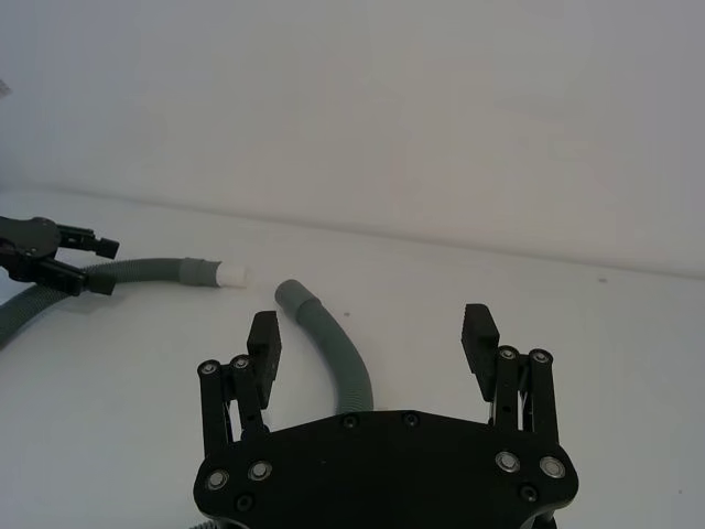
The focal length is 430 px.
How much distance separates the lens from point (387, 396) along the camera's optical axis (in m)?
0.317

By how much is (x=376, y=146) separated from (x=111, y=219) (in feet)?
1.115

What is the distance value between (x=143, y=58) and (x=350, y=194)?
0.269 m

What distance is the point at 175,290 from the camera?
1.355ft

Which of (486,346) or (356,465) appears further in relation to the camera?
(486,346)

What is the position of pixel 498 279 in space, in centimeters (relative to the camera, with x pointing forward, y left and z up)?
(43.4, -14.4, -1.5)

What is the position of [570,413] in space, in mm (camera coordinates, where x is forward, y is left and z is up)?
(289, -145, -101)

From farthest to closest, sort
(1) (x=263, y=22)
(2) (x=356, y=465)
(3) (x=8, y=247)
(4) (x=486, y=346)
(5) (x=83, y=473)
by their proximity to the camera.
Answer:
1. (1) (x=263, y=22)
2. (3) (x=8, y=247)
3. (5) (x=83, y=473)
4. (4) (x=486, y=346)
5. (2) (x=356, y=465)

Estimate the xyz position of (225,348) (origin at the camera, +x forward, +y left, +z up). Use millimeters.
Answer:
(357, 107, -70)

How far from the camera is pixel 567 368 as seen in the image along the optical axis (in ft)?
1.062

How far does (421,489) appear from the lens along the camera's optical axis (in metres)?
0.102

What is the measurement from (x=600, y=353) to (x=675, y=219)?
0.162 metres

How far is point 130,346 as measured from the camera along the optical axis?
0.352 m

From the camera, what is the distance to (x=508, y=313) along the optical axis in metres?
0.386

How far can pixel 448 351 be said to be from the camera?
0.360 m

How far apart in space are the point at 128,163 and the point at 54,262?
0.238 meters

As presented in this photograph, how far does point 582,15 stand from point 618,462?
32.7 centimetres

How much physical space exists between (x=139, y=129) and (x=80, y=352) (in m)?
0.295

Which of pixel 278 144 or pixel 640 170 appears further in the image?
pixel 278 144

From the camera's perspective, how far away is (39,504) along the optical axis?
24.2 cm

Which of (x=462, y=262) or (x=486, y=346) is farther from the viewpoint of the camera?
(x=462, y=262)

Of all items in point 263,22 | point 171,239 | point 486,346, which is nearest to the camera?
point 486,346

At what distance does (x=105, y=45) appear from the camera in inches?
18.49
